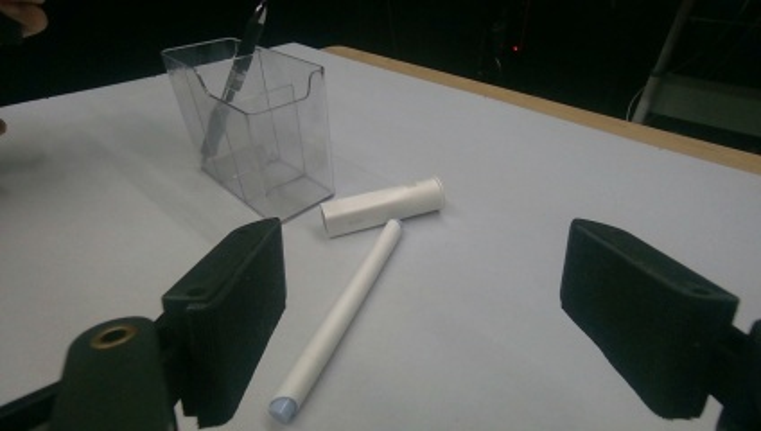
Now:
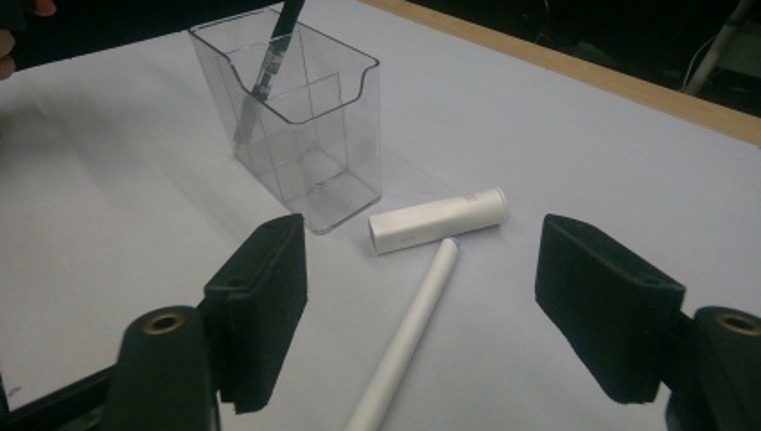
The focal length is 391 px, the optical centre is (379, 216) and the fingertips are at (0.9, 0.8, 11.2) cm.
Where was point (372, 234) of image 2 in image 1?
[324, 218]
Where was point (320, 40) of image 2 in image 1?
[276, 58]
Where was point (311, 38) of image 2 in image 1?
[269, 58]
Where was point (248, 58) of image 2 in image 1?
[214, 73]
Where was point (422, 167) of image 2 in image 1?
[373, 172]
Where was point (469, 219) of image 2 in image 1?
[410, 203]
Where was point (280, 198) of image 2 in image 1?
[243, 199]
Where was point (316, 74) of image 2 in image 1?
[273, 85]
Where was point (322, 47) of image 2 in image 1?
[278, 65]
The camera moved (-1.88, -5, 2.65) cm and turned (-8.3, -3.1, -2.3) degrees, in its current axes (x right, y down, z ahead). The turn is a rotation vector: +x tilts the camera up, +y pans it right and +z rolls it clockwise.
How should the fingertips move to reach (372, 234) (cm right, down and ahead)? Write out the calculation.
In image 1: (324, 218)
Lens distortion: small
With the camera's turn undone = (324, 218) rotated by (8.3, 3.1, 2.3) degrees = (346, 159)
Shift in y = 159 − 234 = -75 px
Pixels from centre = 159 − 216 = -57 px
Depth = (focal length × move down − pixels from centre × move ahead) / shift = (391 × (-5) − (-57) × 2.65) / (-75) = (-1955 − (-151.05)) / (-75) = -1803.95 / (-75) = 24.1 cm
Right of the camera = (x − centre x) × depth / focal length = (372 − 379) × 24.1 / 391 = -0.4 cm
Down from the camera = (y − centre y) × depth / focal length = (234 − 216) × 24.1 / 391 = 1.1 cm
Offset = (right, down, depth) − fingertips = (-0.4, 1.1, 24.1) − (0.9, 0.8, 11.2) = (-1.3, 0.3, 12.9) cm
Would the fingertips close on that exact spot? no
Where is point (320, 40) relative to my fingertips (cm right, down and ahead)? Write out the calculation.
In image 1: (276, 58)
Lens distortion: small
With the camera's turn undone = (276, 58) rotated by (8.3, 3.1, 2.3) degrees = (300, -14)
Shift in y = -14 − 40 = -54 px
Pixels from centre = -14 − 216 = -230 px
Depth = (focal length × move down − pixels from centre × move ahead) / shift = (391 × (-5) − (-230) × 2.65) / (-54) = (-1955 − (-609.5)) / (-54) = -1345.5 / (-54) = 24.9 cm
Right of the camera = (x − centre x) × depth / focal length = (320 − 379) × 24.9 / 391 = -3.8 cm
Down from the camera = (y − centre y) × depth / focal length = (40 − 216) × 24.9 / 391 = -11.2 cm
Offset = (right, down, depth) − fingertips = (-3.8, -11.2, 24.9) − (0.9, 0.8, 11.2) = (-4.7, -12.0, 13.7) cm
Would the fingertips close on that exact spot? no
